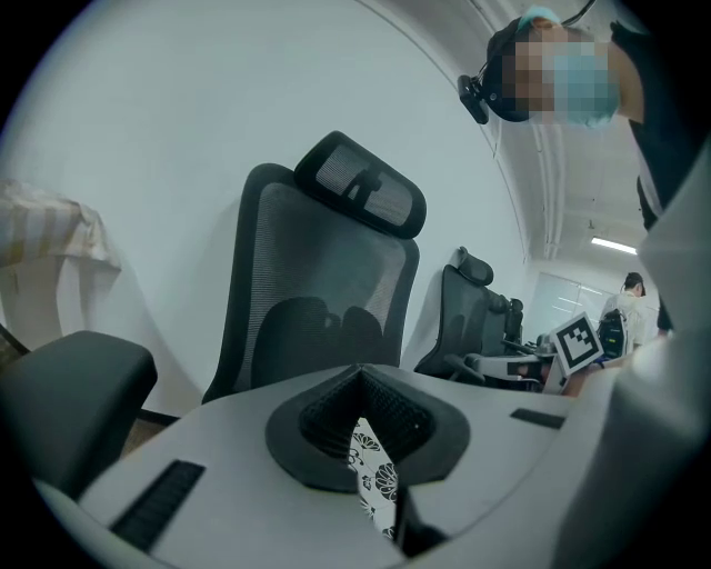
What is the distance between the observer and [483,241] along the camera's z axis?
105.9cm

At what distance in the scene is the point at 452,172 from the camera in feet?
2.35

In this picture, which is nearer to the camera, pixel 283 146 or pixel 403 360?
pixel 283 146

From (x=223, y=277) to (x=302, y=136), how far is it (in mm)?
430

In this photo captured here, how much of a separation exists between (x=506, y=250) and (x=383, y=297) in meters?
1.83

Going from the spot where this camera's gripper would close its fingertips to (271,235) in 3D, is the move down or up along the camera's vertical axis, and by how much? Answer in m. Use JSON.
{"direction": "up", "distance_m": 0.151}

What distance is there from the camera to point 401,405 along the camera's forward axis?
0.228ft

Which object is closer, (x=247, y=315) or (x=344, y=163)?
(x=247, y=315)

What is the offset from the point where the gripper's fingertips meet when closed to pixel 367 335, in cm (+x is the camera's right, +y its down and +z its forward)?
(1.7, 7.6, 30.1)

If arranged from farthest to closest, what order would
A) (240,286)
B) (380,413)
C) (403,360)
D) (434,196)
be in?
(403,360) → (434,196) → (240,286) → (380,413)

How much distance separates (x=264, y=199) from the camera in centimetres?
30.1

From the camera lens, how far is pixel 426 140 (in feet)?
1.90

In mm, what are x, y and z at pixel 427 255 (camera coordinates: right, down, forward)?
(325, -133, 739)

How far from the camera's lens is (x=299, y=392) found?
7.2cm

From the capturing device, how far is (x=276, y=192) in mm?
313

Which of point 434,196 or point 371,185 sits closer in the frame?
point 371,185

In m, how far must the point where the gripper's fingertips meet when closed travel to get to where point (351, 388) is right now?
0.02

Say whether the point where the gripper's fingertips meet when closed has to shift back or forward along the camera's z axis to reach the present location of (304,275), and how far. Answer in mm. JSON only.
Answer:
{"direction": "forward", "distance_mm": 228}

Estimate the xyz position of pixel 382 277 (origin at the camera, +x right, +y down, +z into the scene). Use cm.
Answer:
(7.0, -1.8, 45.6)

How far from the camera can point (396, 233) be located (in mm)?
464

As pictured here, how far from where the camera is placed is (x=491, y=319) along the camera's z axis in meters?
1.28

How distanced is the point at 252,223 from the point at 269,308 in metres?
0.17

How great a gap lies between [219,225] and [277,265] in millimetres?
204

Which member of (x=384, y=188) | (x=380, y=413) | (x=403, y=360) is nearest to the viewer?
(x=380, y=413)

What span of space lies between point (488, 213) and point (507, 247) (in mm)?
750

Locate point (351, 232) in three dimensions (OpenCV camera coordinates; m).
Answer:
(-0.014, -0.129, 0.413)

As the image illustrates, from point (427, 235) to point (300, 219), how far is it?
0.58 metres
